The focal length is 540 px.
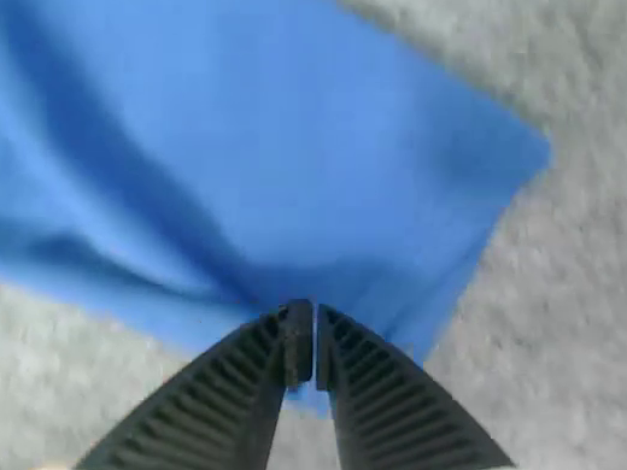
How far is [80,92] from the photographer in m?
0.180

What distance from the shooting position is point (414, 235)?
7.61 inches

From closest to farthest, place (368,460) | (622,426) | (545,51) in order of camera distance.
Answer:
(368,460) < (545,51) < (622,426)

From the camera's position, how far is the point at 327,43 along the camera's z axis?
0.560 ft

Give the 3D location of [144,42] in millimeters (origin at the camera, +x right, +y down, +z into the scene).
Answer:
(-53, -60, 173)

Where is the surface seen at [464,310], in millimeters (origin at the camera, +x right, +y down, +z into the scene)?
(58, 29, 204)

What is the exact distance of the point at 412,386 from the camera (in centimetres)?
10.1

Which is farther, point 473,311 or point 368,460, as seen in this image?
point 473,311

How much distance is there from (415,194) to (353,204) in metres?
0.022

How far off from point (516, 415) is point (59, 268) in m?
0.186

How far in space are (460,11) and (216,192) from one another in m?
0.099

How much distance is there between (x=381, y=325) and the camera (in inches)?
8.05

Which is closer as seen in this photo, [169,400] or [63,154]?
[169,400]

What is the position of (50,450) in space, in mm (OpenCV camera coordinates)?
(-112, 92, 241)

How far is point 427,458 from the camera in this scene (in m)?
0.084

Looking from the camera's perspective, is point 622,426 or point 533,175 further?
point 622,426

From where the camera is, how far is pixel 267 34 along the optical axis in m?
0.170

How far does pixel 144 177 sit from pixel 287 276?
61 mm

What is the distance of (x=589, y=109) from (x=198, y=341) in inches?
6.31

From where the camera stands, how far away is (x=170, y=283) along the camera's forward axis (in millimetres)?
199

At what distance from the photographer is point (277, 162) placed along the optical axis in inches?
7.33

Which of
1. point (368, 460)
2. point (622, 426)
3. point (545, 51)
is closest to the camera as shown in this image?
point (368, 460)

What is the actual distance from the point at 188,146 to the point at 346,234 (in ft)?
0.204
